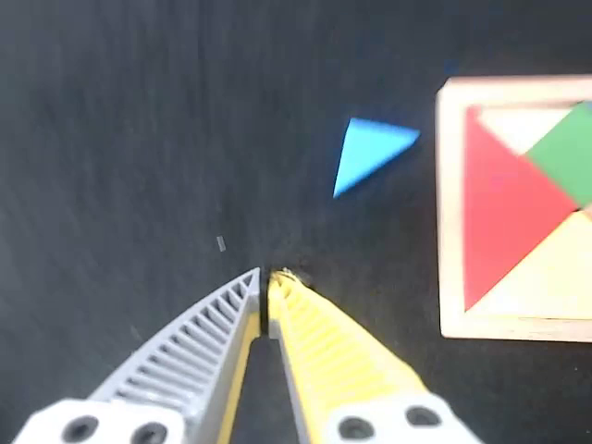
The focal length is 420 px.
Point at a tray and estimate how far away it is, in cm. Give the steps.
Pixel: (449, 213)
Opposite edges: (513, 77), (513, 339)
Span in the image = 339 - 77 = 262 px
True span ≈ 12.4 cm
Depth = focal length · true span / span in the image = 420 · 12.4 / 262 = 19.9 cm
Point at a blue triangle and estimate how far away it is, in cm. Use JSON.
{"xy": [370, 154], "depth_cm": 20.6}
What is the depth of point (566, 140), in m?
0.193
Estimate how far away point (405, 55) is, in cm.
21.6
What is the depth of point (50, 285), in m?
0.243
